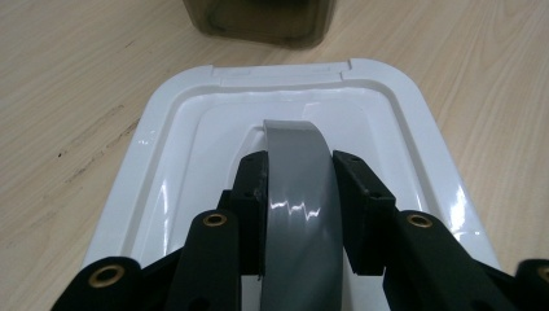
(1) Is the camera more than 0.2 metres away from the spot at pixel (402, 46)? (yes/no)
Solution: yes
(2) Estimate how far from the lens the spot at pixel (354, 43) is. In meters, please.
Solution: 0.246 metres
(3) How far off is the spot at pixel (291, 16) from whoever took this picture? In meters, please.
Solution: 0.217 metres
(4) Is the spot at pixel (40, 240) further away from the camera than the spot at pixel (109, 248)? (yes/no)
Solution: yes
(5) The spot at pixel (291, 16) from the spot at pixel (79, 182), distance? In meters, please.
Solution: 0.193 metres
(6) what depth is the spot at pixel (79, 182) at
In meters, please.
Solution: 0.184 metres
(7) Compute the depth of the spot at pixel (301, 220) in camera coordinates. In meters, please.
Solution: 0.084 metres
